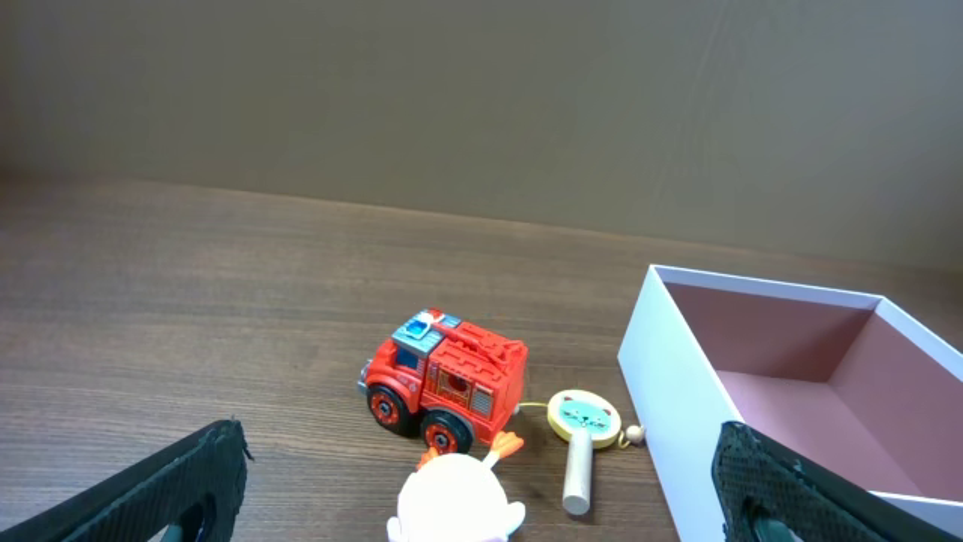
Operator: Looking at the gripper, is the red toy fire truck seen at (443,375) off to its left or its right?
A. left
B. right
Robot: A.
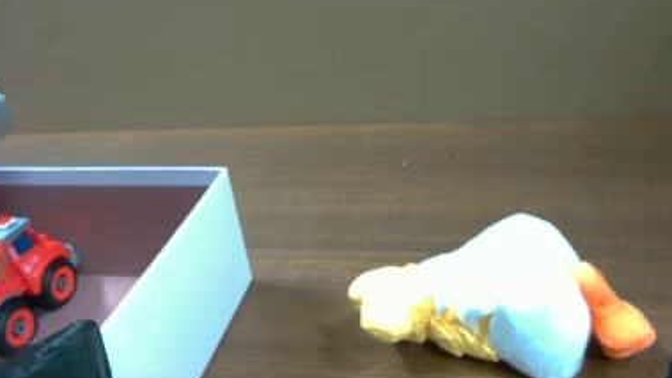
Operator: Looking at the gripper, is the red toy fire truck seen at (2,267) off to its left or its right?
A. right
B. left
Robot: B.
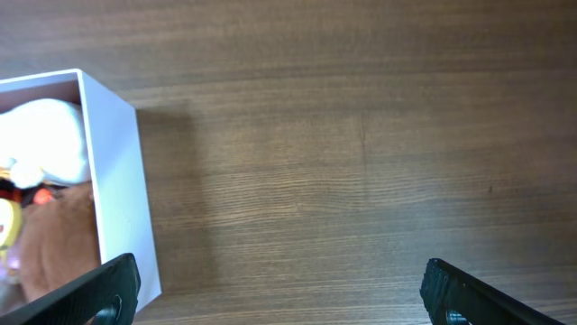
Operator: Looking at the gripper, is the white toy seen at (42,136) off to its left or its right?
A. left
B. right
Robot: A.
